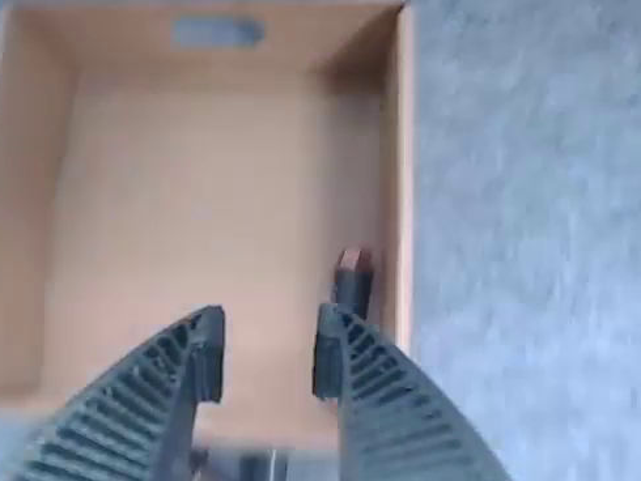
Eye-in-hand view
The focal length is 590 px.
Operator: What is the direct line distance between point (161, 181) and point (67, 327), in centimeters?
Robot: 9.0 cm
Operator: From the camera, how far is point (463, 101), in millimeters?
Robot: 309 mm
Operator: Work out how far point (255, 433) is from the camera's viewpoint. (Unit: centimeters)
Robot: 23.9 cm
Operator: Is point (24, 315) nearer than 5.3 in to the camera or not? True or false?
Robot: false
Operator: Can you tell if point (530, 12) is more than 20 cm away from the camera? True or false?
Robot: true
